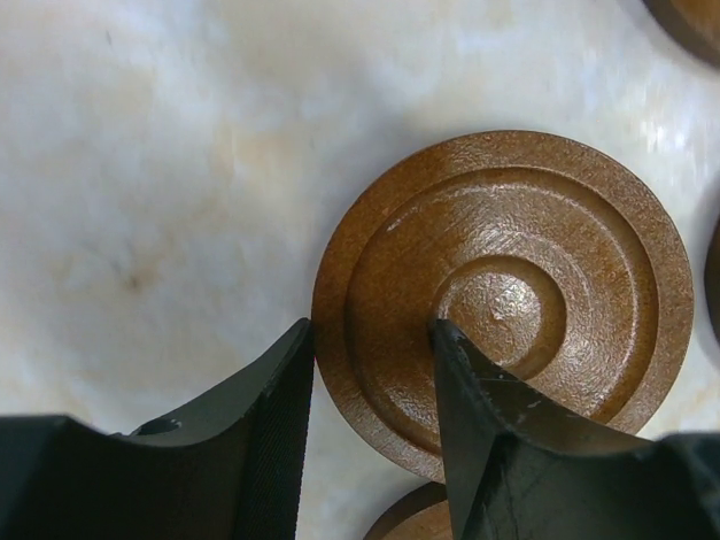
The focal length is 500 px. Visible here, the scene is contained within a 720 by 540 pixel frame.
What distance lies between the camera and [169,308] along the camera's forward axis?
0.523 feet

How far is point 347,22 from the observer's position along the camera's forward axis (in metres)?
0.137

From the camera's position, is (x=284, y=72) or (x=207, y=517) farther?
(x=284, y=72)

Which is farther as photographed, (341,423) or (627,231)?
(341,423)

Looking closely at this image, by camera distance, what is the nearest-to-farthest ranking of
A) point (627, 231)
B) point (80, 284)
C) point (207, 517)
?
point (207, 517)
point (627, 231)
point (80, 284)

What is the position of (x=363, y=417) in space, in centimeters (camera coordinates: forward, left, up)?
(15.5, -0.1, -4.6)

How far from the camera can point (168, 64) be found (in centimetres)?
14.3

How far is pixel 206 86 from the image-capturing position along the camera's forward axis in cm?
14.3

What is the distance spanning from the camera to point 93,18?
0.463ft

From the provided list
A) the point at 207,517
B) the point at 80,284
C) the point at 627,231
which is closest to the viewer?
the point at 207,517

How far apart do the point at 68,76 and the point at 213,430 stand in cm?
12.6

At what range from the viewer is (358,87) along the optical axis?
0.141 m

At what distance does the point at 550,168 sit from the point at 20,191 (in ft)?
0.520

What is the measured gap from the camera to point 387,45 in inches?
5.43

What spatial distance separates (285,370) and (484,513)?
47 mm

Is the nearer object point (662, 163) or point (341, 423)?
point (662, 163)

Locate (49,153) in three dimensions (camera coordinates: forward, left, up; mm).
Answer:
(150, 93, 35)

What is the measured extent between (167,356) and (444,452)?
0.096 metres

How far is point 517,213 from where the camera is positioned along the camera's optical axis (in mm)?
140

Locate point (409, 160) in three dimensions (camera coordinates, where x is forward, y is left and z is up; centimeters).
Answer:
(13.9, -1.4, 3.1)

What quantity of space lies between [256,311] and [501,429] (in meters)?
0.102

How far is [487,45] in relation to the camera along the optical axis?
5.37 inches

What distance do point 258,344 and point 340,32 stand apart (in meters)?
0.097
